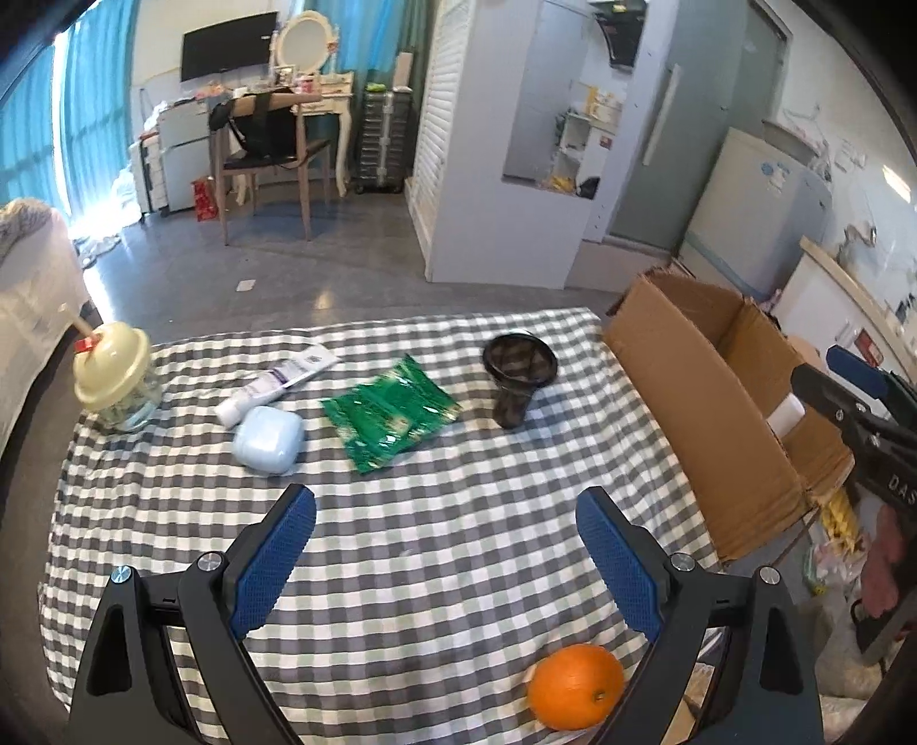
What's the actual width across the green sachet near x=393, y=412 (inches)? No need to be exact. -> 2
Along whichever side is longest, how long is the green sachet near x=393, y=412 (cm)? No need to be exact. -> 8
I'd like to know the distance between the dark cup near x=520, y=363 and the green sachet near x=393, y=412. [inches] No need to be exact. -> 4
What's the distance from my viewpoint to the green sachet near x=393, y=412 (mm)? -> 259
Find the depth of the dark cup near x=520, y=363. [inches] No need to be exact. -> 11
